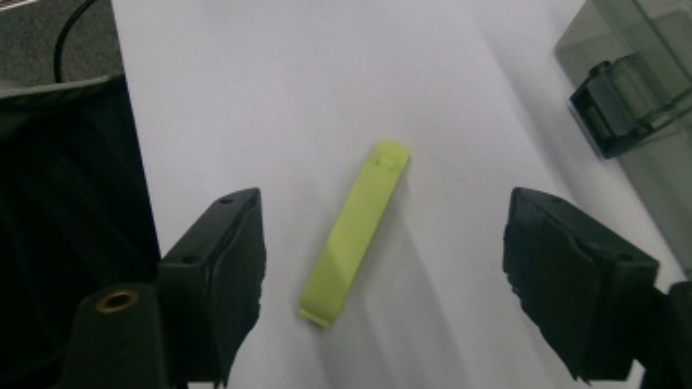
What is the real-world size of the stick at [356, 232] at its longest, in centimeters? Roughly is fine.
7 cm
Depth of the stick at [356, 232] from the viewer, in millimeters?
128 mm
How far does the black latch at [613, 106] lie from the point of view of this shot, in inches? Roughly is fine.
5 in
